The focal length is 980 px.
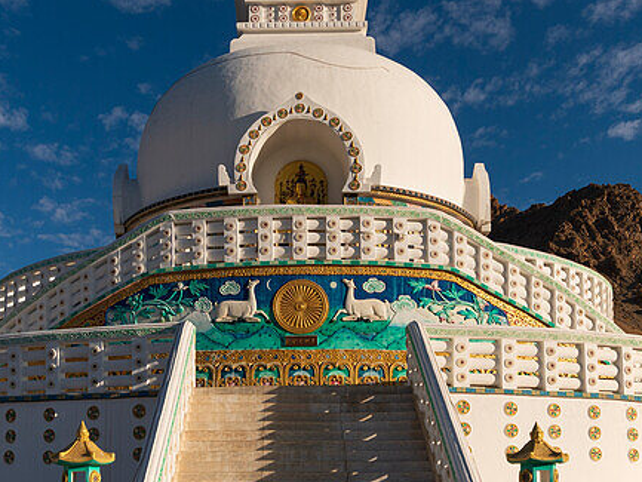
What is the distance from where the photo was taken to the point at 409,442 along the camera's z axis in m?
15.3

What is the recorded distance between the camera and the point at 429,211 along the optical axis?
66.3 feet

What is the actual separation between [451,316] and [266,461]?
6195 millimetres

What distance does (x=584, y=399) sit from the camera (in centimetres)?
1729

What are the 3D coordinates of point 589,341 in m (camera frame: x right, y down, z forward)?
(4.77, 1.79, 17.58)

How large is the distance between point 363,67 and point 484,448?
530 inches

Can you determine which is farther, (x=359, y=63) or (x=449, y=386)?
(x=359, y=63)

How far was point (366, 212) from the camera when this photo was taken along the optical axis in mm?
19960

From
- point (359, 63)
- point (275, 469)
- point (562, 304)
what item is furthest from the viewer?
point (359, 63)

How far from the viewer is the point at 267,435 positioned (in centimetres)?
1574

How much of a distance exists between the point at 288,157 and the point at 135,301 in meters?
6.77

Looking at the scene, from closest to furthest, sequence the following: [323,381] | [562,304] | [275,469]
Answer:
[275,469] → [323,381] → [562,304]

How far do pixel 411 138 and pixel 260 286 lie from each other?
8.59 m

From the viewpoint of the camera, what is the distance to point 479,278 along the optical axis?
20738 millimetres

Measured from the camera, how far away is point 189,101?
27.0 metres

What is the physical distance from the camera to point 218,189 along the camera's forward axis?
24.9 metres

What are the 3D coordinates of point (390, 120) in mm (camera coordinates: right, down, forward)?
(1843, -3198, 26188)

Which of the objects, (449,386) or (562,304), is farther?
(562,304)

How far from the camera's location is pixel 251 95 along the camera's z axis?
85.2 ft

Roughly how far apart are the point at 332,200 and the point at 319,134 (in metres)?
1.74

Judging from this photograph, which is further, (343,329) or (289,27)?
(289,27)

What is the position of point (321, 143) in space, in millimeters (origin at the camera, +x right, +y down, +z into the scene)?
(-9, -2511, 25197)

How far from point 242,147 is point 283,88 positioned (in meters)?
2.69
